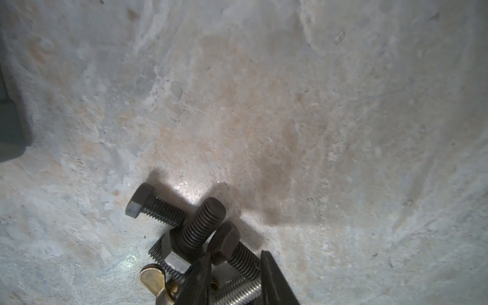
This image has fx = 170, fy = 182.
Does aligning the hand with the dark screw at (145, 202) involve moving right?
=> no
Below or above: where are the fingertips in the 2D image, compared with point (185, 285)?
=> above
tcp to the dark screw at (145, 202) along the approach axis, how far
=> around 1.6 cm
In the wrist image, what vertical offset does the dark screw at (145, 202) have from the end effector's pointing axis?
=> up by 2.6 cm
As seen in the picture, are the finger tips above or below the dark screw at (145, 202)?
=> below
